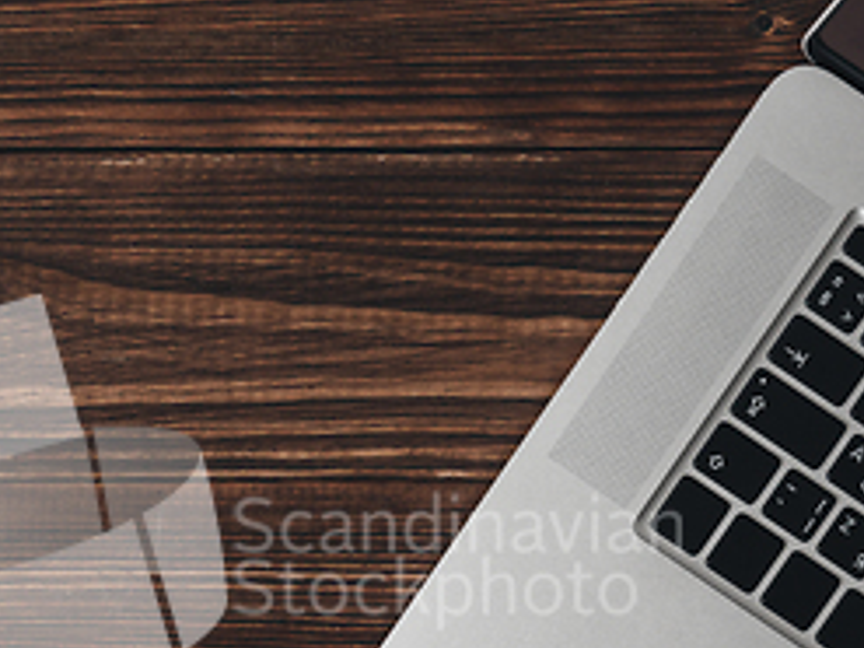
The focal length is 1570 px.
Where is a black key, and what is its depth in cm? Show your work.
Pixel: (788, 418)
Edge pixels: (746, 390), (834, 446)
Size in pixels = sqrt((834 - 746)^2 + (446 - 390)^2) = 104 px
Actual size ≈ 2.8 cm
Depth = focal length * actual size / size in pixels = 1570 * 2.8 / 104 = 42.3 cm
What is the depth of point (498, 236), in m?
0.457
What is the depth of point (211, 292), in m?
0.458
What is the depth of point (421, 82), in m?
0.461
